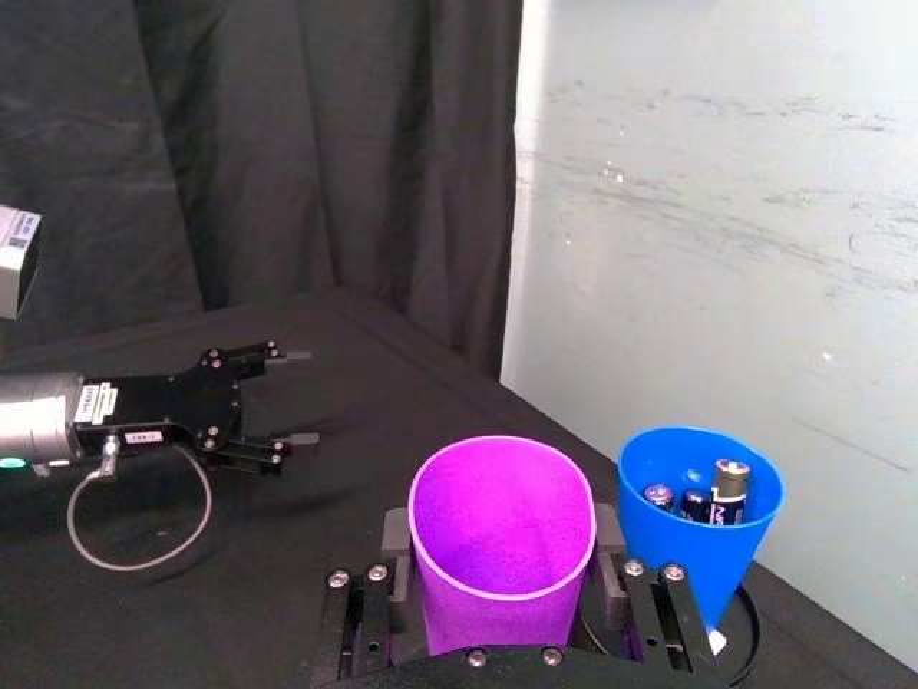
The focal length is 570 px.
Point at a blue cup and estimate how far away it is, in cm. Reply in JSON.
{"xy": [677, 455], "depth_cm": 26.3}
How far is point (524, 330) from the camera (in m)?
1.073
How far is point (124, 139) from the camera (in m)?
0.675
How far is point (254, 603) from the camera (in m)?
0.379
